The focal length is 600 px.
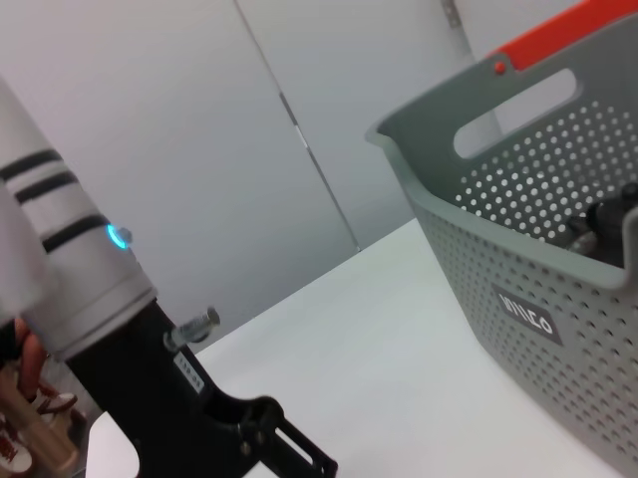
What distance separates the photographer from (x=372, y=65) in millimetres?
754

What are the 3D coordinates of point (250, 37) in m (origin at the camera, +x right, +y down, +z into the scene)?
(-0.087, -0.243, 0.717)

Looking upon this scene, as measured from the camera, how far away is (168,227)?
76.6 cm

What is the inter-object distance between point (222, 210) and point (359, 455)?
426 mm

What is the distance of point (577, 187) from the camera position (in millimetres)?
495

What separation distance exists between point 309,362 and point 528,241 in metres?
0.338

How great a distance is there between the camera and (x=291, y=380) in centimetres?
54.9

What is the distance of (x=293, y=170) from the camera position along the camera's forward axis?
0.775 meters

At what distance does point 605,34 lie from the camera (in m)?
0.465

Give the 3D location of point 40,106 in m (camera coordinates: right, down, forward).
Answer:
(-0.325, -0.156, 0.696)

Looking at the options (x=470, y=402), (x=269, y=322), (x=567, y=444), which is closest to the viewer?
(x=567, y=444)

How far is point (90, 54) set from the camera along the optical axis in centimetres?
68.9

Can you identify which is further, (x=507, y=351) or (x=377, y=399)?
(x=377, y=399)

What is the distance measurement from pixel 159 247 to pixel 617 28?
1.834 ft

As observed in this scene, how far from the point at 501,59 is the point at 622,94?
10.6 cm

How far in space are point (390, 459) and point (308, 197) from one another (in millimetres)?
437

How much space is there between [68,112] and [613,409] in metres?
0.644

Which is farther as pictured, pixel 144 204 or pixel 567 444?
pixel 144 204

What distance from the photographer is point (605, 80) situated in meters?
0.476

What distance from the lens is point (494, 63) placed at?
45.7cm

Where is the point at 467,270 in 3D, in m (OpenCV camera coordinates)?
(0.086, 0.017, 0.367)

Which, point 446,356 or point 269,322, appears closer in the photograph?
point 446,356

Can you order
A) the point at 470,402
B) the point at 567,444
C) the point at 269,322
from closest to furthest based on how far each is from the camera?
1. the point at 567,444
2. the point at 470,402
3. the point at 269,322
